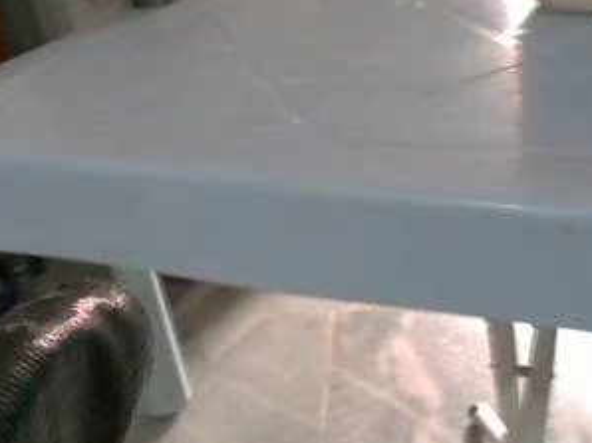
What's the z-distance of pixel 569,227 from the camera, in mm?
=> About 217 mm
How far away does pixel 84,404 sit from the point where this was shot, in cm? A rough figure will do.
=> About 8 cm
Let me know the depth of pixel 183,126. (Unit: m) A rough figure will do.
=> About 0.31 m
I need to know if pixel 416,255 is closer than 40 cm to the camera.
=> Yes
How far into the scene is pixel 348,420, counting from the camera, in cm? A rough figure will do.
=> About 124 cm
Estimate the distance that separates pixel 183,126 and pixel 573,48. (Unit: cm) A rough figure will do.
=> About 16 cm
